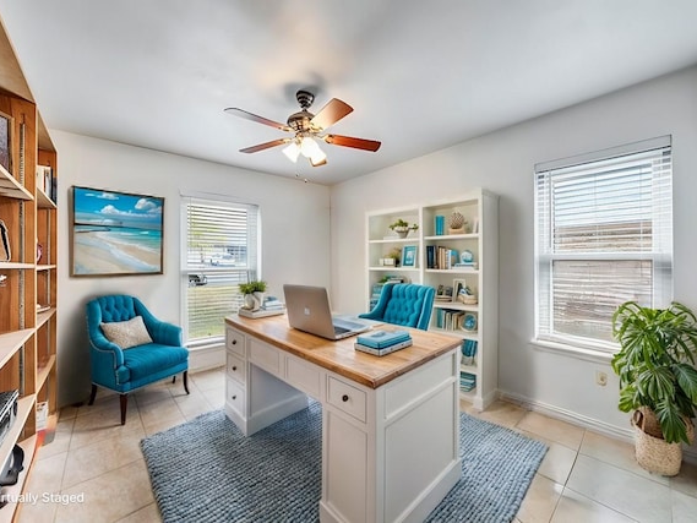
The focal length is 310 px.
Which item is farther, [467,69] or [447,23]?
[467,69]

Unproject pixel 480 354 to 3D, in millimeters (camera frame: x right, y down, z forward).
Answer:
(1168, 819, 2657)

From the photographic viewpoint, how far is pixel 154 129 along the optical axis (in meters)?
2.87

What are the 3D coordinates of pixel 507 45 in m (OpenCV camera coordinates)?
(0.90, -1.21, 1.70)

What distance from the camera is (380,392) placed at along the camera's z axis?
128 centimetres

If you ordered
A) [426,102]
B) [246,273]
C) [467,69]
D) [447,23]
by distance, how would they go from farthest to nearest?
[246,273] → [426,102] → [467,69] → [447,23]

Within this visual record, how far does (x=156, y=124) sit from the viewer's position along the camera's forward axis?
2.77 m

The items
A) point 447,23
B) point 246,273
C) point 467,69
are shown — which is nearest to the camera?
point 447,23

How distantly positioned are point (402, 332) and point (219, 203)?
306 cm

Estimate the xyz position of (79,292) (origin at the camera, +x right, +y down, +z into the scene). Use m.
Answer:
(-2.52, 0.29, 3.03)

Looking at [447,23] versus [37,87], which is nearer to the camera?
[447,23]

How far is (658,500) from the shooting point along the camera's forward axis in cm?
160

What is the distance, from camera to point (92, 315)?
9.38 feet

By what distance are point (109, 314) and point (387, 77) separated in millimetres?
3200

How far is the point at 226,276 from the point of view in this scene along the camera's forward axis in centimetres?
398

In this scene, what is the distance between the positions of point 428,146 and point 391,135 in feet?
1.68

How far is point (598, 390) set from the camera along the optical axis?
7.37 feet

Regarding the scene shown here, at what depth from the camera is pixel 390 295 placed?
9.68 ft

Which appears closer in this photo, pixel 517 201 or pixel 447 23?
pixel 447 23

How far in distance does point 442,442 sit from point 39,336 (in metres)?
2.99

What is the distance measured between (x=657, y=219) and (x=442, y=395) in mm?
1976

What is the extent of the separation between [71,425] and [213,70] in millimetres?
2898

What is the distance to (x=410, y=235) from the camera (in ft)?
12.0
